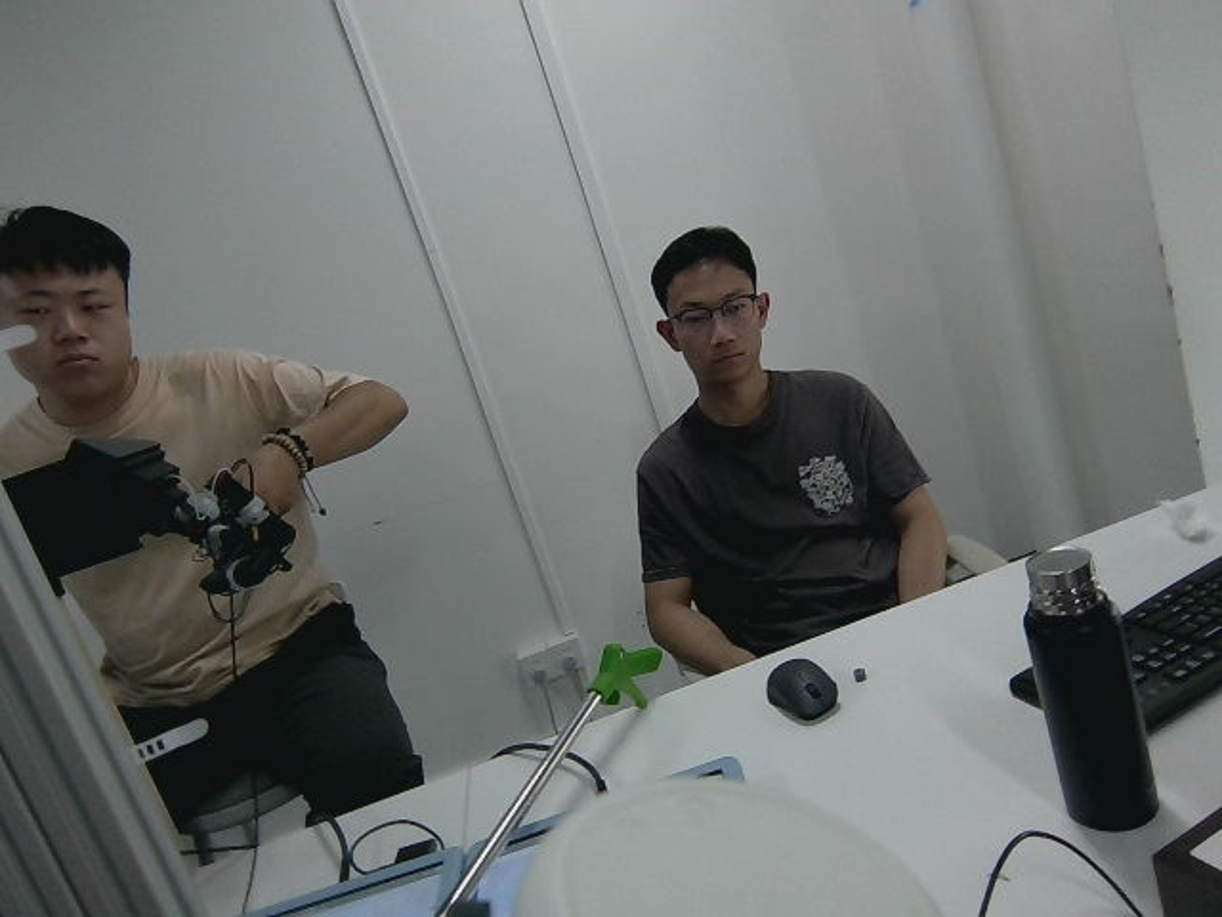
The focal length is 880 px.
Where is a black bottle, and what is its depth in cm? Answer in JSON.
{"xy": [1072, 621], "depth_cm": 67.3}
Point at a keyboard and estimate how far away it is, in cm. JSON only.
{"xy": [1173, 631], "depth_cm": 90.0}
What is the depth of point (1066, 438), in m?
2.159
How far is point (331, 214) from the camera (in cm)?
216.3
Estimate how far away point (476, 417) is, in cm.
229.0
